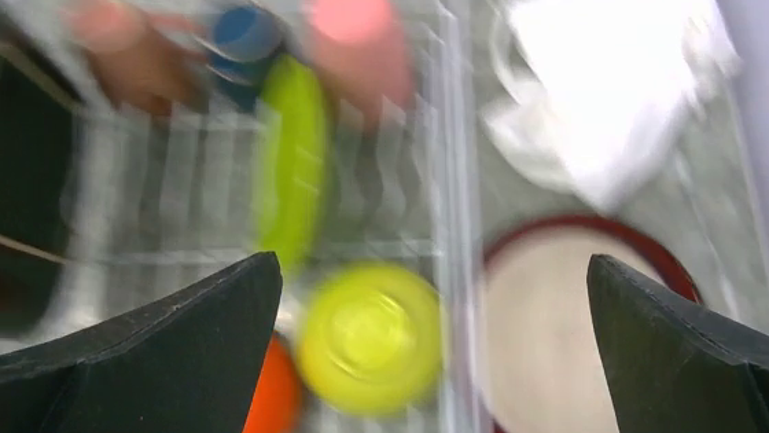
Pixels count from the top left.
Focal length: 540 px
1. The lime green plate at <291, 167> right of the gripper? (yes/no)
No.
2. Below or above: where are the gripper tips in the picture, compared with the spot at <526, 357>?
Above.
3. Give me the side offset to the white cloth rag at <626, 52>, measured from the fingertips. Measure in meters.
right by 0.157
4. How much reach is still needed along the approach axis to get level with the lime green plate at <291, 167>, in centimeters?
16.2
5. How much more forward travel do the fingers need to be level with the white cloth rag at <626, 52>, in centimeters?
31.8
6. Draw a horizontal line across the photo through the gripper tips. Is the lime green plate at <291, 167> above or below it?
Above.
